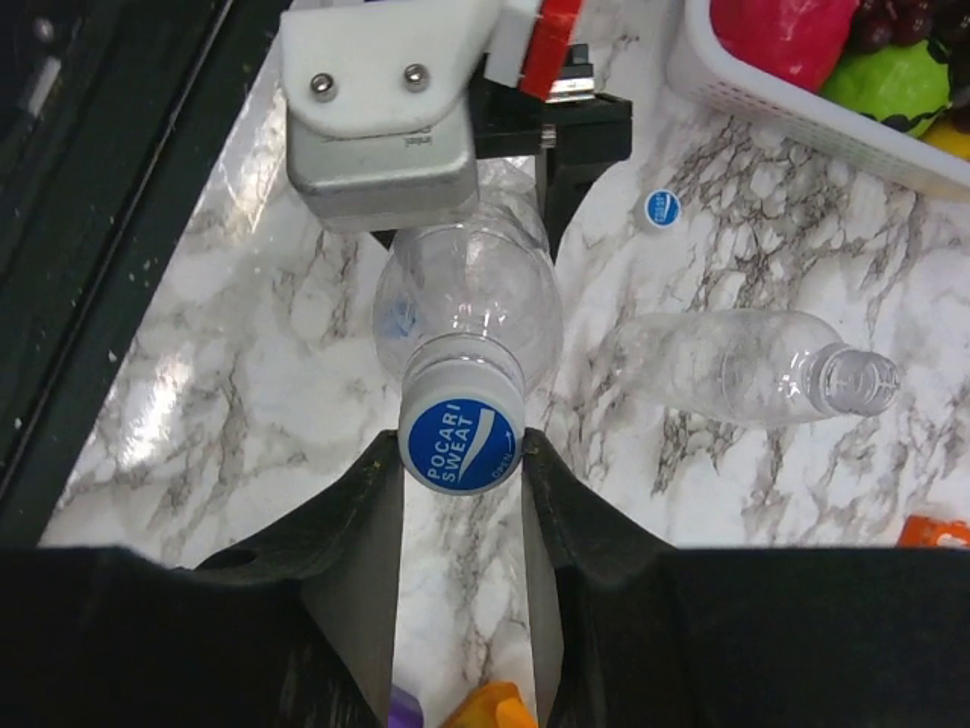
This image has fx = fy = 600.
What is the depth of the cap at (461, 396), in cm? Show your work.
Actual size ≈ 3.6 cm
Endpoints: (461, 337), (461, 493)
Size in pixels = 493 − 337 = 156 px
Depth = focal length × actual size / size in pixels = 600 × 3.6 / 156 = 13.8 cm
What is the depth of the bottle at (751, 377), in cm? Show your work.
Actual size ≈ 5.9 cm
Endpoints: (751, 310), (751, 425)
Size in pixels = 425 − 310 = 115 px
Depth = focal length × actual size / size in pixels = 600 × 5.9 / 115 = 30.8 cm
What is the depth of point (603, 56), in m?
0.43
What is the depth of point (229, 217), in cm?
38.1
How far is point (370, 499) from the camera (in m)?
0.10
